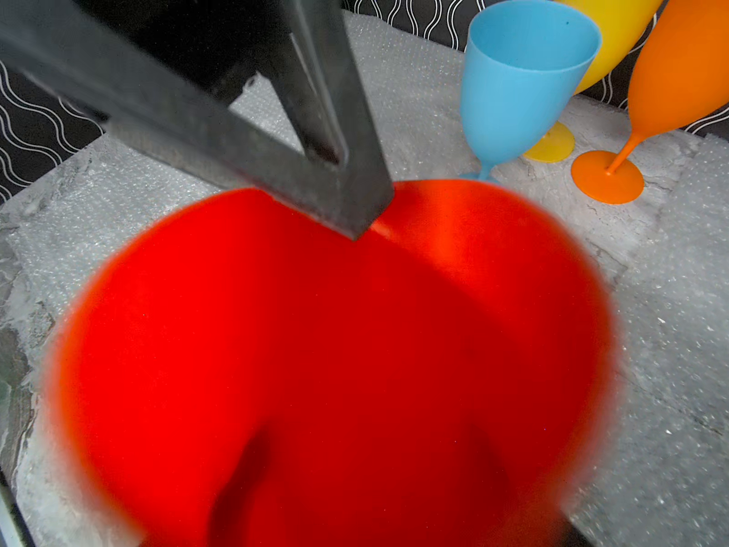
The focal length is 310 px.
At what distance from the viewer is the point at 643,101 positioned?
0.842 feet

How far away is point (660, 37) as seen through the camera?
22.7 cm

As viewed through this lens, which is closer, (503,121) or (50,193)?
(503,121)

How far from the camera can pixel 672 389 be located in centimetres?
24.6

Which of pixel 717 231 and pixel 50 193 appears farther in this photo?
pixel 50 193

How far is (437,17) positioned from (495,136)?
1.294 ft

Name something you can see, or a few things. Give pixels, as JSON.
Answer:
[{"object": "red wine glass", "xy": [328, 355]}]

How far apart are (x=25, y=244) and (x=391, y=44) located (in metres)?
0.58

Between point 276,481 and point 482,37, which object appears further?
point 482,37

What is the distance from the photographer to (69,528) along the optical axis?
253 millimetres

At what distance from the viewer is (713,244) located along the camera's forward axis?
0.30 m

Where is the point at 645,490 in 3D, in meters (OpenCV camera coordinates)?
(0.209, 0.150, 0.220)

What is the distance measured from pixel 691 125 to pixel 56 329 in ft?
2.55

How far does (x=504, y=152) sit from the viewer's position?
0.25 m

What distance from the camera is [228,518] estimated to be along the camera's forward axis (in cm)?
7.4

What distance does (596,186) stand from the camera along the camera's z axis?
34.0 cm

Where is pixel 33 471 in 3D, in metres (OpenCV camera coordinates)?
(-0.282, 0.158, 0.275)

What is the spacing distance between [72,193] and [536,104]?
55.4 cm
